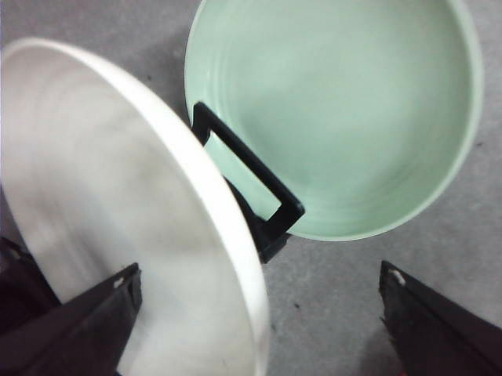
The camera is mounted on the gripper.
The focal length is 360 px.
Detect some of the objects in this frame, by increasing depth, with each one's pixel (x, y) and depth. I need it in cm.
- white plate: [100, 177]; 20.5 cm
- green plate: [367, 110]; 24.2 cm

